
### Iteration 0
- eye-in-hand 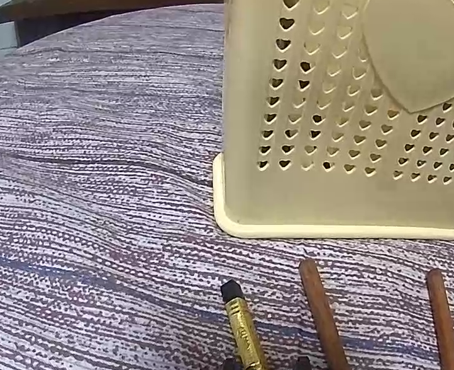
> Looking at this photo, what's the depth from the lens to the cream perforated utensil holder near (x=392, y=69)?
approx. 11.6 centimetres
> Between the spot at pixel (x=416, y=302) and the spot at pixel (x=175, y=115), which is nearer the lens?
the spot at pixel (x=416, y=302)
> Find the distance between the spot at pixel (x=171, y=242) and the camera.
approx. 16.3 centimetres
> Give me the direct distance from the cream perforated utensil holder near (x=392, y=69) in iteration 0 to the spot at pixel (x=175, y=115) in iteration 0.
approx. 15.5 centimetres
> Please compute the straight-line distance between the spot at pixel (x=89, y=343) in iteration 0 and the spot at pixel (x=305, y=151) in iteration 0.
approx. 10.7 centimetres

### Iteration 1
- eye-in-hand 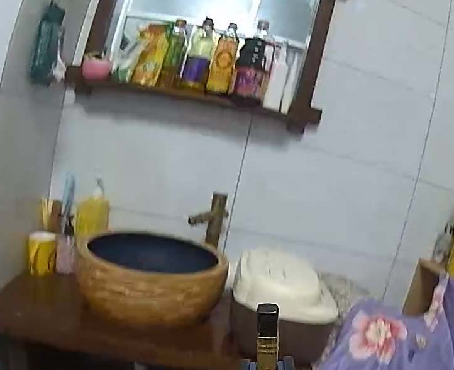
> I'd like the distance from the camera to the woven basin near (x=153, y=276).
approx. 75.9 centimetres
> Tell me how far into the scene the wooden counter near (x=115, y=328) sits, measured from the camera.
approx. 79.1 centimetres

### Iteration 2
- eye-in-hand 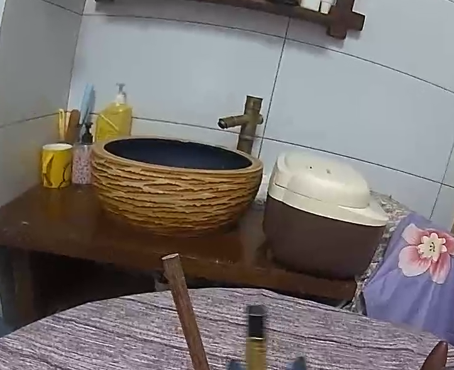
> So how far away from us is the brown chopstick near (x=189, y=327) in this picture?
approx. 16.0 centimetres
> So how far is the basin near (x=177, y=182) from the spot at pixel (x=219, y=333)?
approx. 30.5 centimetres
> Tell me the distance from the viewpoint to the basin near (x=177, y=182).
approx. 68.9 centimetres
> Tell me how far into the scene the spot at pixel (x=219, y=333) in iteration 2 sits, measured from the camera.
approx. 46.6 centimetres
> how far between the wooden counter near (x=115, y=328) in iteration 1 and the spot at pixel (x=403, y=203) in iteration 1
approx. 99.3 centimetres
